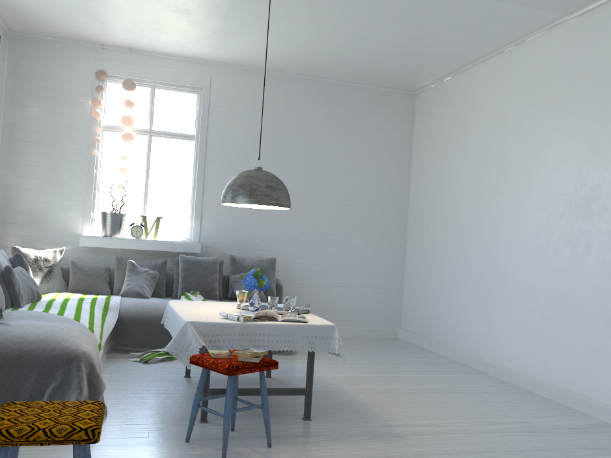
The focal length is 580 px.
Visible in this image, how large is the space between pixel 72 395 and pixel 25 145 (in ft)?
14.3

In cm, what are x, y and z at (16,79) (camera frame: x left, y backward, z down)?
(359, -716, -185)

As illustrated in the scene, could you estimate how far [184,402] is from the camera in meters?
4.52

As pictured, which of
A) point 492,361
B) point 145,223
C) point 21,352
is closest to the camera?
point 21,352

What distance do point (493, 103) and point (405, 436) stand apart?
13.8 ft

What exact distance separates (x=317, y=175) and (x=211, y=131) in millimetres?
1611

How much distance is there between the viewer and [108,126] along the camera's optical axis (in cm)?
751

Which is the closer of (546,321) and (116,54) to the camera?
(546,321)

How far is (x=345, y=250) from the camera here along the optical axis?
8380mm

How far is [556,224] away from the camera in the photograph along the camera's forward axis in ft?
18.3

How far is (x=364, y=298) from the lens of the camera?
8465 mm

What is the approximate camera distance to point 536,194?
5.88m

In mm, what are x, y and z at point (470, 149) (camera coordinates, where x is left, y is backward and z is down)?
(-2032, -7112, -980)

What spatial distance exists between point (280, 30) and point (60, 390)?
14.5ft

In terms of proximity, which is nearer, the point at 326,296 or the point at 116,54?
the point at 116,54

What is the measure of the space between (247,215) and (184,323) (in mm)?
3985

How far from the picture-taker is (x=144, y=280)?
6875mm

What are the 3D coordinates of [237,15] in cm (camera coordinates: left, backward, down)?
(72, -614, -227)

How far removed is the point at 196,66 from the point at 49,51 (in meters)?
1.84

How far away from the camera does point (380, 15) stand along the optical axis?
19.4 feet

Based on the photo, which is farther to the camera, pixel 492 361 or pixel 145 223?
pixel 145 223

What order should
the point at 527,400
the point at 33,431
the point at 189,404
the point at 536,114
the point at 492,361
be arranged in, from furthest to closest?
1. the point at 492,361
2. the point at 536,114
3. the point at 527,400
4. the point at 189,404
5. the point at 33,431

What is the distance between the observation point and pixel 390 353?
724cm
